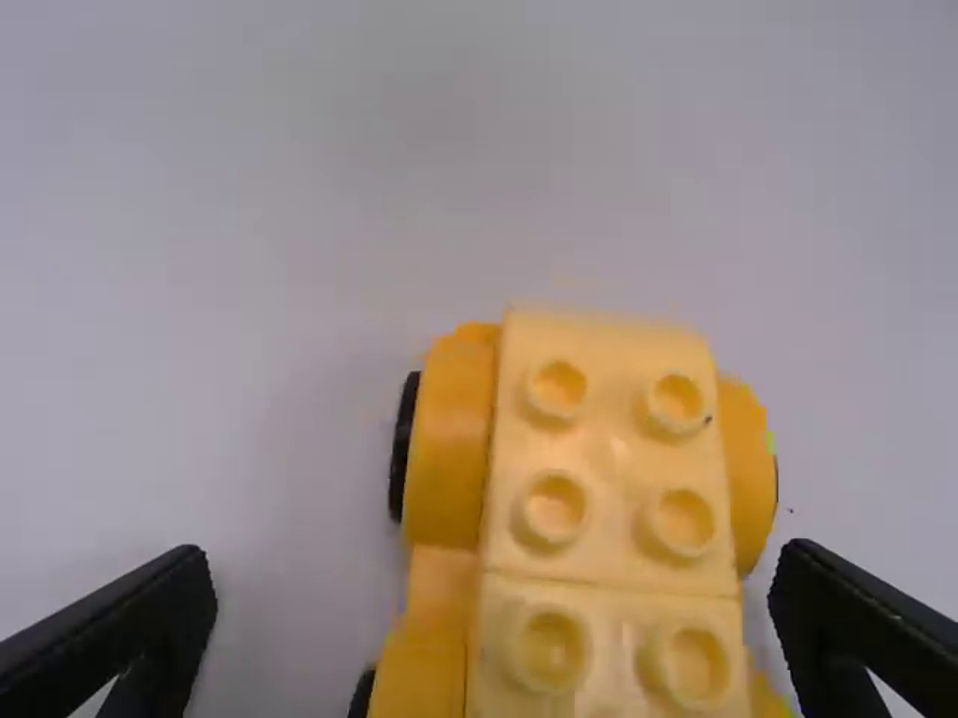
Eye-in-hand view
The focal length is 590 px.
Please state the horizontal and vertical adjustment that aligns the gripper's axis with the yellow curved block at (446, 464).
0.3 inches left and 0.9 inches up.
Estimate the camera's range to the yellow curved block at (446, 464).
Around 3.3 inches.
